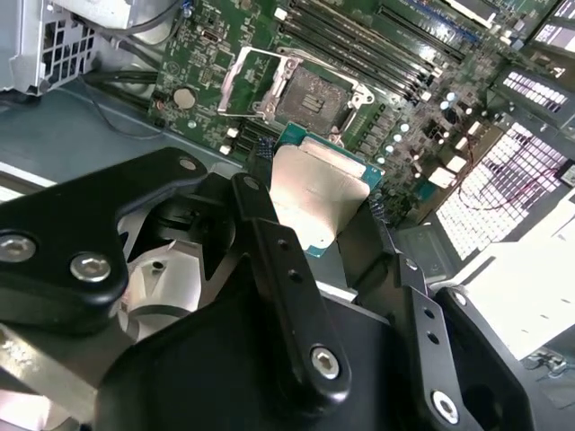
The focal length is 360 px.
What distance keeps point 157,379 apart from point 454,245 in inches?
12.84

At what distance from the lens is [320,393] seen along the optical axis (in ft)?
0.185

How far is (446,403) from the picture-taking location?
0.067 m

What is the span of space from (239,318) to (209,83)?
0.312 m

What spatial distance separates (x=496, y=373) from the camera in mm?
87

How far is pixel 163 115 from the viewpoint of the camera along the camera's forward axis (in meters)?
0.356

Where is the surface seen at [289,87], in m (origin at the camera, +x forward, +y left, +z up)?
(0.336, -0.004, 0.119)

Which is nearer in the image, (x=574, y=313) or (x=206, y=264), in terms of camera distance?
(x=206, y=264)

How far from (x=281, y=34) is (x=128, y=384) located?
0.319 m

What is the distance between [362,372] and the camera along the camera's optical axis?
0.073 meters

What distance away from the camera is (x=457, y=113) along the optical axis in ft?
1.140

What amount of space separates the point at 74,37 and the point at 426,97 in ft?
1.003

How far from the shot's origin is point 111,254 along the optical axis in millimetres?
67

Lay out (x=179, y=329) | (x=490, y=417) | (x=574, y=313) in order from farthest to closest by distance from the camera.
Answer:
1. (x=574, y=313)
2. (x=490, y=417)
3. (x=179, y=329)

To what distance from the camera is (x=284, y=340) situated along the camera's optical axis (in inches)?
2.49

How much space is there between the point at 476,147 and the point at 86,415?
378 millimetres

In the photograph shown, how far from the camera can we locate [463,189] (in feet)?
1.133

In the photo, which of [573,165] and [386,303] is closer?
[386,303]

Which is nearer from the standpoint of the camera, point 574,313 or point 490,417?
point 490,417

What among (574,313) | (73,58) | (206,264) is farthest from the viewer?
(574,313)

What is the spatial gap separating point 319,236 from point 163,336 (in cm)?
10.5

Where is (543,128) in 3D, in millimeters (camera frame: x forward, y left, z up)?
(280, -205, 68)

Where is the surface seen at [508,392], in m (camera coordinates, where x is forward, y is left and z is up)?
(0.083, -0.052, -0.042)
